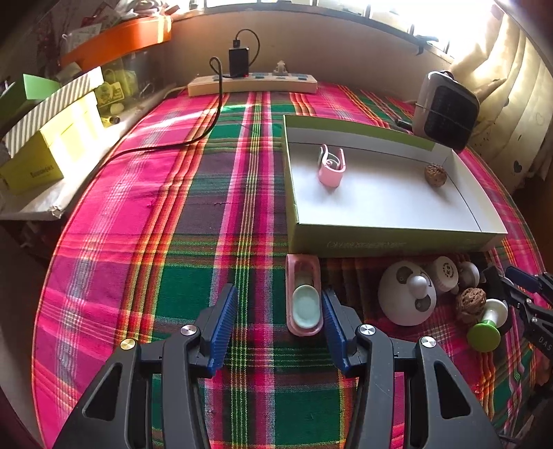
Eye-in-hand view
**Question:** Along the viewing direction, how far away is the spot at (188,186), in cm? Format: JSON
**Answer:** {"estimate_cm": 17.6}

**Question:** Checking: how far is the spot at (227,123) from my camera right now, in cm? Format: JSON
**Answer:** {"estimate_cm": 24.9}

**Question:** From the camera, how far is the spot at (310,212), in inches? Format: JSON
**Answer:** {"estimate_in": 6.3}

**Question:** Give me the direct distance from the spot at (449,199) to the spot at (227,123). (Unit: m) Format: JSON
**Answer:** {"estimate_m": 0.297}

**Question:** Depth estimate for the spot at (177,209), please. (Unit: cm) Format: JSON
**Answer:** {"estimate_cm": 16.1}

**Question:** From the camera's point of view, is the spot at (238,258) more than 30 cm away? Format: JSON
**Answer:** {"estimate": false}

